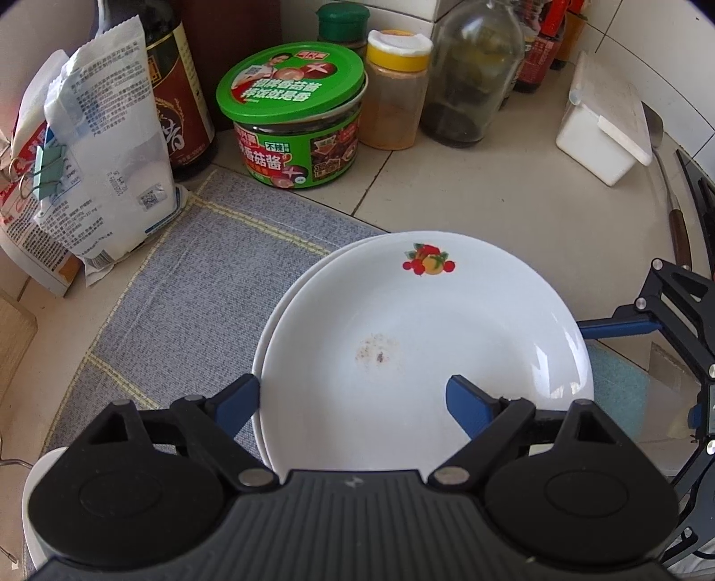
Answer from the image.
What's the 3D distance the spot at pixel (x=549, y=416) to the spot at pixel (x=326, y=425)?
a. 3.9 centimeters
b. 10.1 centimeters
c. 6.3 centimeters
b.

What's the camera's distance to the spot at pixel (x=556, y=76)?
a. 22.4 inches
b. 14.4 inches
b.

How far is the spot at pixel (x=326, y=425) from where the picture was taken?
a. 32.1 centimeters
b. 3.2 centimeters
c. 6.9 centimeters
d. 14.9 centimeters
d.

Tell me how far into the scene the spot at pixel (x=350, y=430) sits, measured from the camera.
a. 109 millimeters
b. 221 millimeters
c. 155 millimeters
c.

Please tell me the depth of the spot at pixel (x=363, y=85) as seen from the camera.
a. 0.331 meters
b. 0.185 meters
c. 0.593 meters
b.

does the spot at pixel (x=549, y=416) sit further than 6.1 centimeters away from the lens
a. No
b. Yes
b.

